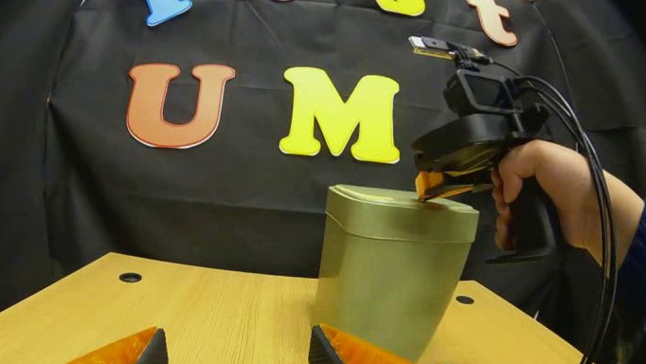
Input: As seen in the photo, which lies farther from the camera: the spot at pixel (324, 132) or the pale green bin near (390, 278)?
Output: the spot at pixel (324, 132)
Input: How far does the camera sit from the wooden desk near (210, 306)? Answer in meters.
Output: 0.48m
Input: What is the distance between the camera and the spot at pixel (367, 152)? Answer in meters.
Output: 0.81m
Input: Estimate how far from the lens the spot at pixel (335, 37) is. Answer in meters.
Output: 0.80m
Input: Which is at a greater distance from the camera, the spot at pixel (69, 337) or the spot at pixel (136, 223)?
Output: the spot at pixel (136, 223)
